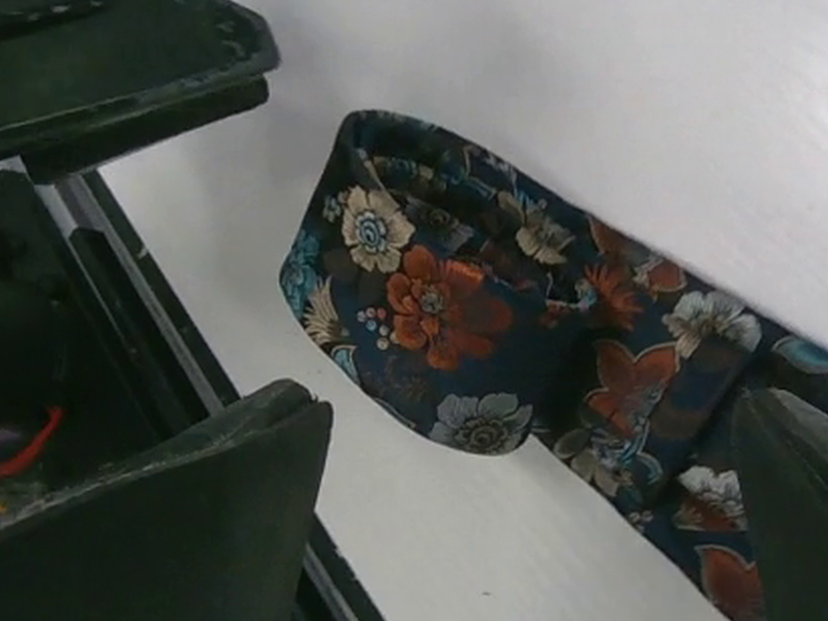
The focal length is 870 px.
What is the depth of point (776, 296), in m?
0.223
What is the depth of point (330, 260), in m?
0.224
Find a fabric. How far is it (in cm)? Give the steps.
Location: (503, 320)
Edges: (623, 515), (750, 310)
Apparent size = √((750 − 623)² + (515 − 310)²) = 241 px
Real size ≈ 6.2 cm
Depth = focal length × real size ÷ apparent size = 870 × 6.2 ÷ 241 = 22.4 cm
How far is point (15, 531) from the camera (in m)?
0.077
